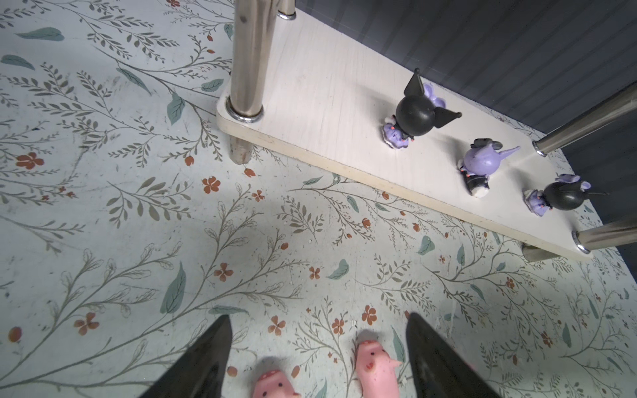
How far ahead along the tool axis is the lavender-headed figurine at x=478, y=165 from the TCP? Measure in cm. 17.0
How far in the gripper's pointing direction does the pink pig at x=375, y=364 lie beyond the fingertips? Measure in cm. 4.5
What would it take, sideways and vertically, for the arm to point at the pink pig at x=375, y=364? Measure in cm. 4.7 right, 10.7 down
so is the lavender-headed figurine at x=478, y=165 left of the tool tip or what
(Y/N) N
